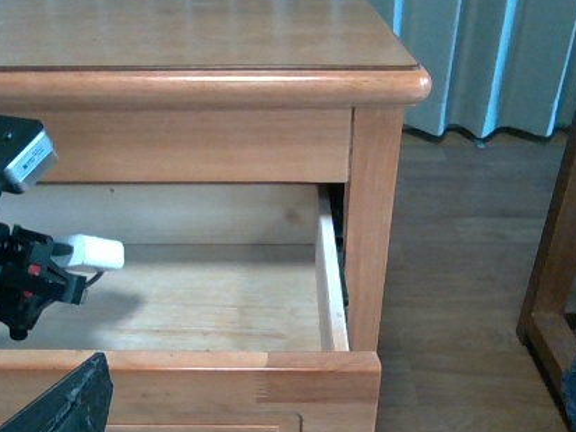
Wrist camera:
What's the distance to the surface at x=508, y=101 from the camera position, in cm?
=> 168.9 cm
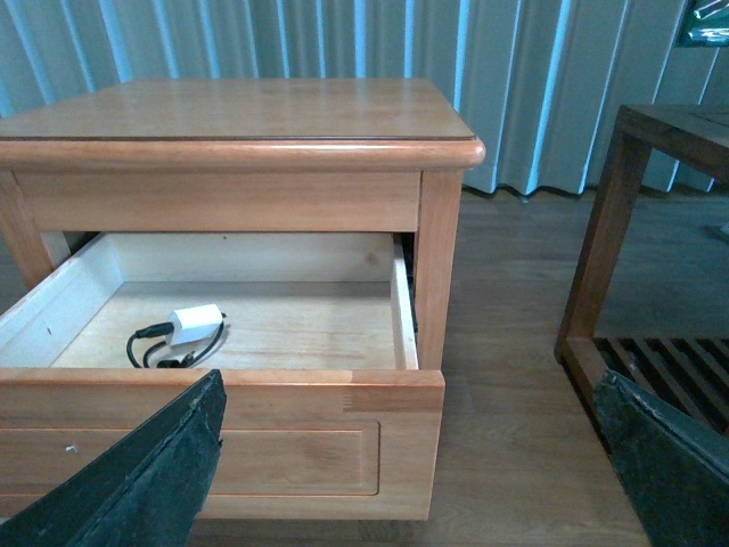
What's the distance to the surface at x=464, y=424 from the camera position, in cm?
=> 75.3 cm
